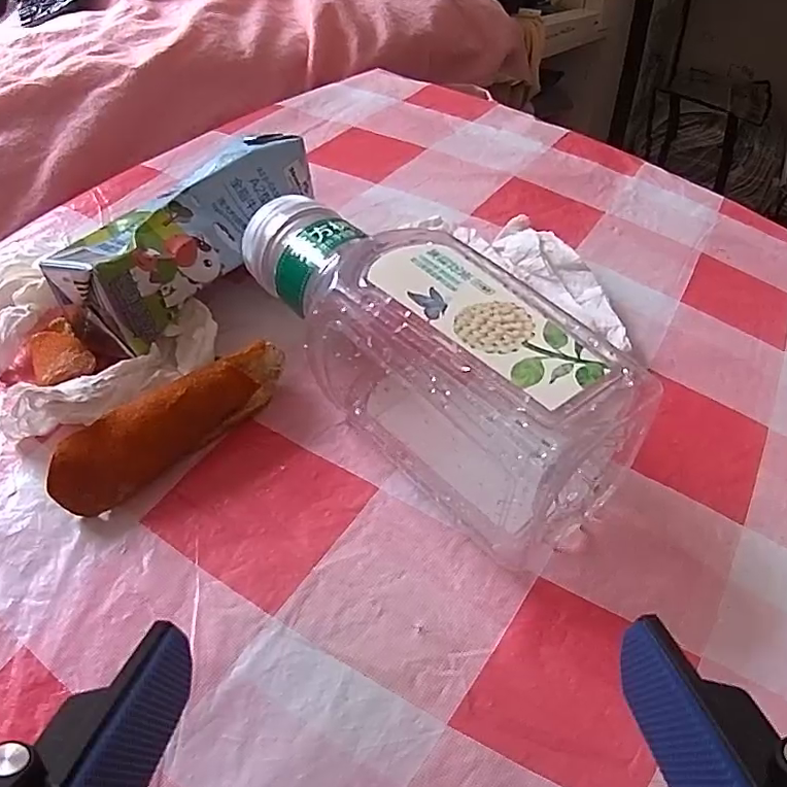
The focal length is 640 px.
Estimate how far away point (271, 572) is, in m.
0.182
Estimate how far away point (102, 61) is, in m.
0.340
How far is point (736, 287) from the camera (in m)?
0.281
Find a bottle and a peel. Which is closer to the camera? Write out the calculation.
Bottle: pixel (468, 381), depth ≈ 15.7 cm
Peel: pixel (164, 428), depth ≈ 19.3 cm
Compare the depths: 15.7 < 19.3
Closer: bottle
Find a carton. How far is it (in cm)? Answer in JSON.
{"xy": [179, 247], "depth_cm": 21.6}
